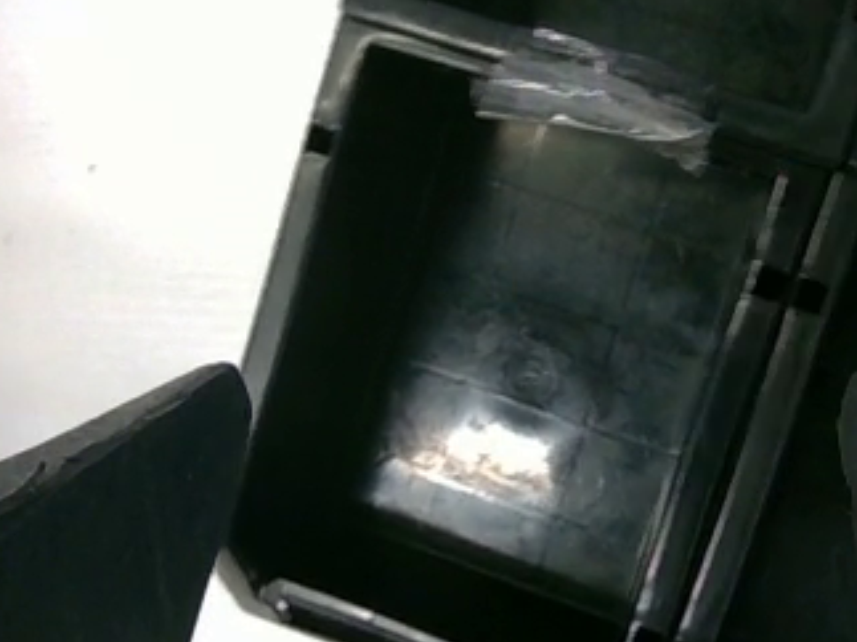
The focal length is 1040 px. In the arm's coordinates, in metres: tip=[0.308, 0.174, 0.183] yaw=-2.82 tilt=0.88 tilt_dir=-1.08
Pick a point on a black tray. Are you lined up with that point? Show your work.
Black tray: at (762, 285)
Going straight down, the gripper lands at: (674, 319)
Error right in the image ≈ 0.028 m
Error up in the image ≈ 0.013 m
Image right, in the arm's axes = (cos(yaw), sin(yaw)) = (cos(-2.82), sin(-2.82)) = (-0.949, -0.316)
Image up, in the arm's axes = (-sin(yaw), cos(yaw)) = (0.316, -0.949)
Move = error right · image right + error up · image up = 0.028 · (-0.949, -0.316) + 0.013 · (0.316, -0.949) = (-0.022, -0.021) m
New position = tip + move = (0.308, 0.174) + (-0.022, -0.021) = (0.286, 0.153) m
Length of the move = √((-0.022)² + (-0.021)²) = 0.030 m
Lined up (within 0.02 m)? 0.030 ≥ 0.02, so no
